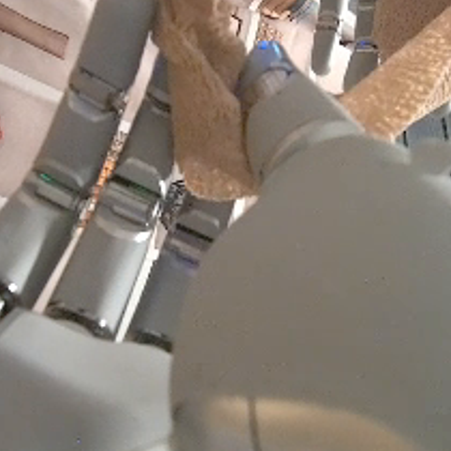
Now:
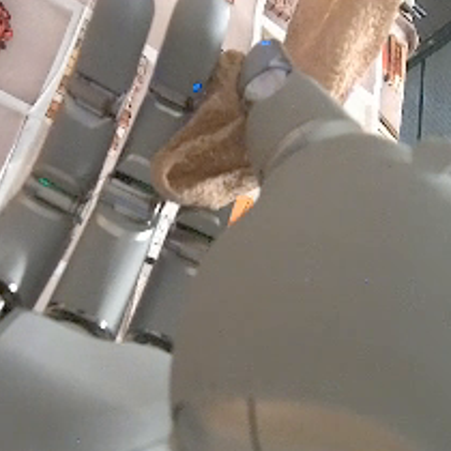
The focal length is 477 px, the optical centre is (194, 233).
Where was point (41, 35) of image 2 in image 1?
[30, 131]
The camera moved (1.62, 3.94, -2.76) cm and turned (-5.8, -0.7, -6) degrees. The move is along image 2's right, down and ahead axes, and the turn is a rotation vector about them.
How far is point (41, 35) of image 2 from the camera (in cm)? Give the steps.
Match in image 1: (30, 131)
Lens distortion: small, but non-square pixels can throw off triangulation
Estimated depth ~ 66.2 cm
